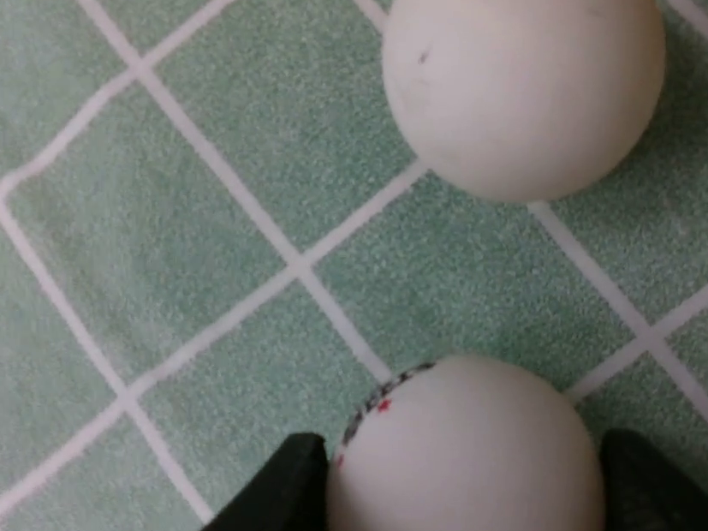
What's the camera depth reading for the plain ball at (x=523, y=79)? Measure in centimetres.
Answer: Approximately 10.0 centimeters
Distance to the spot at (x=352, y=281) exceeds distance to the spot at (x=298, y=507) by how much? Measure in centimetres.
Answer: Approximately 4.6 centimeters
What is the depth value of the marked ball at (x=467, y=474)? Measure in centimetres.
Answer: Approximately 9.2 centimeters
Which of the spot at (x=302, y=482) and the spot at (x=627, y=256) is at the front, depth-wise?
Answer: The spot at (x=302, y=482)
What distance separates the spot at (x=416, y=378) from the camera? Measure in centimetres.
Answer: Approximately 10.3 centimeters
